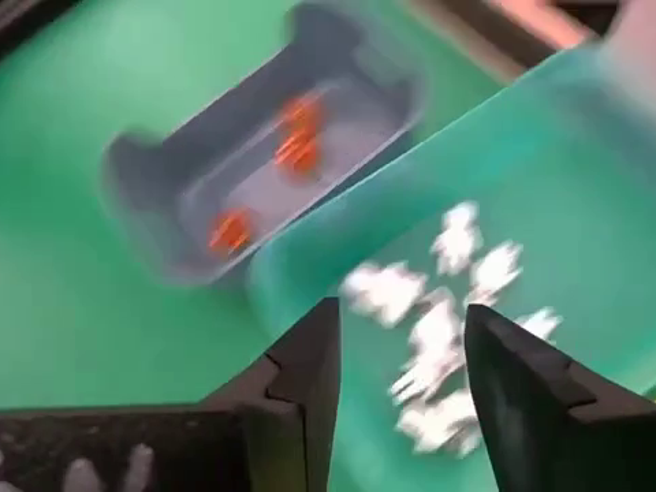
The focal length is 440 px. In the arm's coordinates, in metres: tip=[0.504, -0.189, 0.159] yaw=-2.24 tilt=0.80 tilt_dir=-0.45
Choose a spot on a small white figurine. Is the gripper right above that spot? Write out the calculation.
Small white figurine: at (458, 241)
Spot straight below the gripper: (438, 382)
Error right in the picture ≈ 0.016 m
Error up in the picture ≈ 0.071 m
Picture right, in the arm's axes = (cos(yaw), sin(yaw)) = (cos(-2.24), sin(-2.24)) = (-0.620, -0.784)
Picture up, in the arm's axes = (-sin(yaw), cos(yaw)) = (0.784, -0.620)
Move = error right · picture right + error up · picture up = 0.016 · (-0.620, -0.784) + 0.071 · (0.784, -0.620) = (0.046, -0.057) m
Goal = tip + move = (0.504, -0.189) + (0.046, -0.057) = (0.550, -0.246) m
Length of the move = √(0.046² + (-0.057)²) = 0.073 m
Lined up (within 0.02 m)? 0.073 ≥ 0.02, so no
